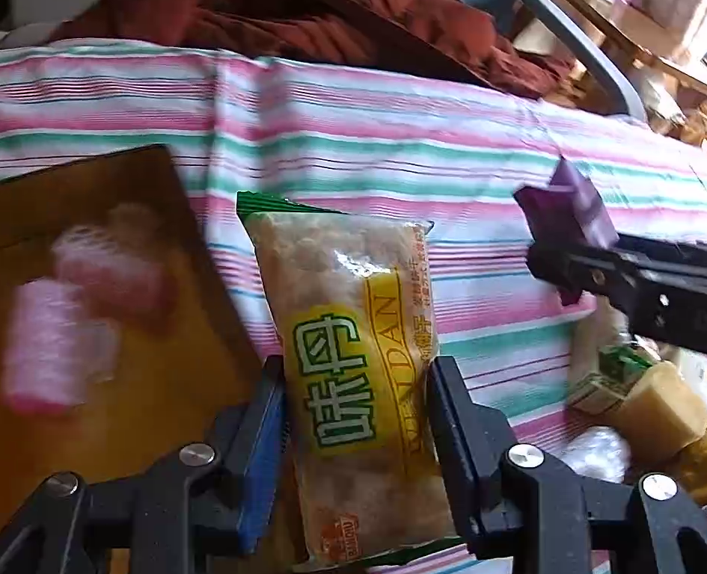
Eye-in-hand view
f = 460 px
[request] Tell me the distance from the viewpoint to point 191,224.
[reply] 22.3 cm
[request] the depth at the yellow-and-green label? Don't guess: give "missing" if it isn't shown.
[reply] 10.7 cm
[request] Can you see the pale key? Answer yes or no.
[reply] No
